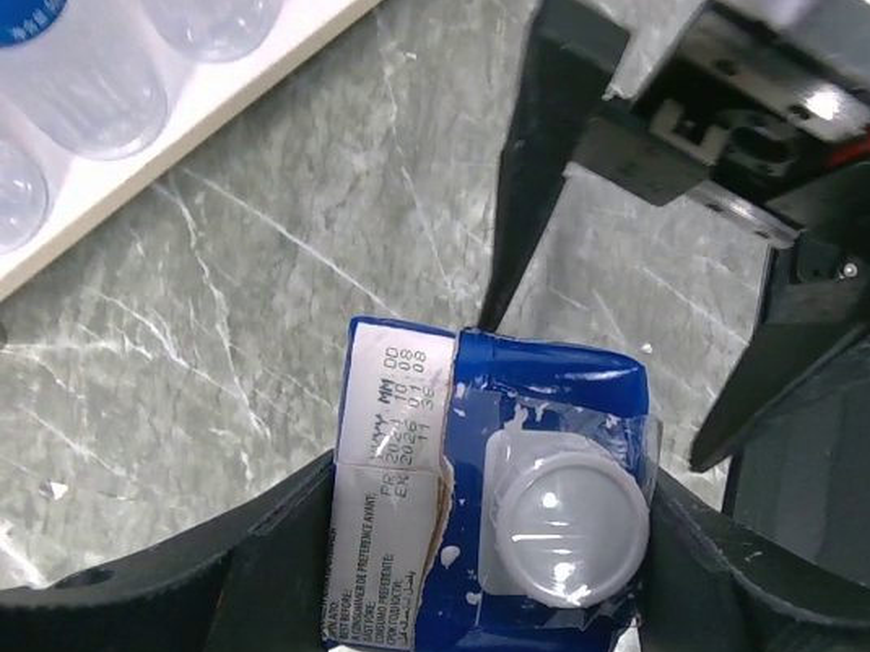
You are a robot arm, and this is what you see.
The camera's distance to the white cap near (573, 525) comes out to 11 cm.
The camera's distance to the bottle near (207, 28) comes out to 36 cm.
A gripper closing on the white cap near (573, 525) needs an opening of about 3 cm.
